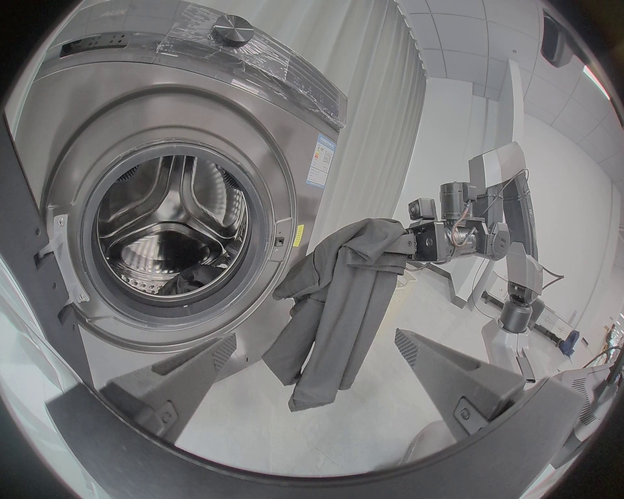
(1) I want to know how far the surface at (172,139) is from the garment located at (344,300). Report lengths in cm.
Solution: approx. 31.1 cm
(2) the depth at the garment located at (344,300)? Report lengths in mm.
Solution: approx. 221 mm
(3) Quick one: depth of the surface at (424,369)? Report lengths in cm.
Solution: approx. 6.4 cm
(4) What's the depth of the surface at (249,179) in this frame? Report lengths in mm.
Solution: approx. 256 mm
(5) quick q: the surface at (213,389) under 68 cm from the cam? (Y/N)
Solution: Y
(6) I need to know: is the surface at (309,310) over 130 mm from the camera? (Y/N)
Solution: Y
